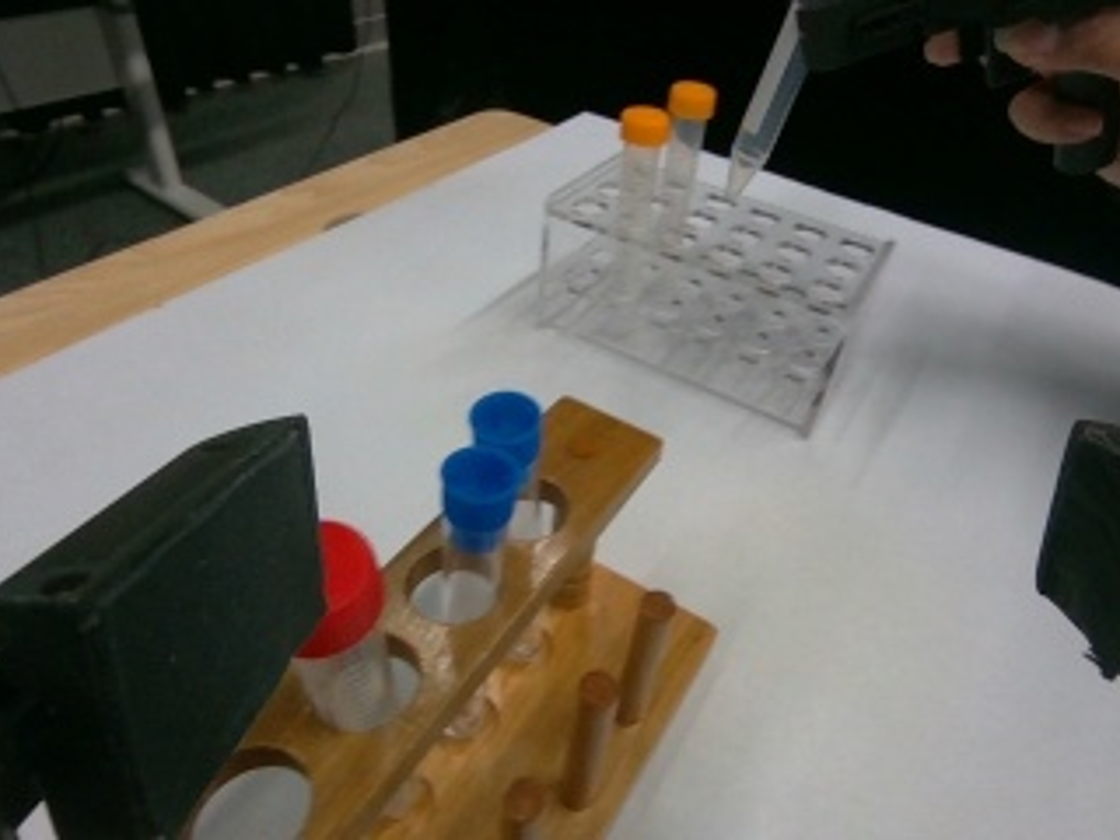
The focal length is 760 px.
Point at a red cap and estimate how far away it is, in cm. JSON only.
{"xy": [355, 575], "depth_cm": 12.3}
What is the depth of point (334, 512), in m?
0.299
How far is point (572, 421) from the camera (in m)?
0.226
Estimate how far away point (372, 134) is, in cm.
206.1
